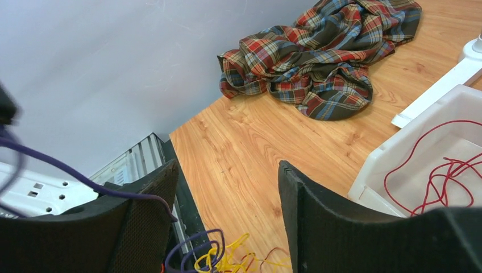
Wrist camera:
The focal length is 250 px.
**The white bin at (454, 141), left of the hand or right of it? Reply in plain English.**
In the photo, the white bin is found to the right of the gripper.

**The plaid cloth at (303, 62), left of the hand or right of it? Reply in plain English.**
In the photo, the plaid cloth is found to the right of the gripper.

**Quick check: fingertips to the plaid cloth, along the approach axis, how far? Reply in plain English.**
In the gripper's forward direction, the gap from the tips to the plaid cloth measures 12.5 inches.

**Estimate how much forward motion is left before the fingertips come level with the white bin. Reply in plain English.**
The forward distance from the fingertips along the gripper's axis to the white bin is 4.7 inches.

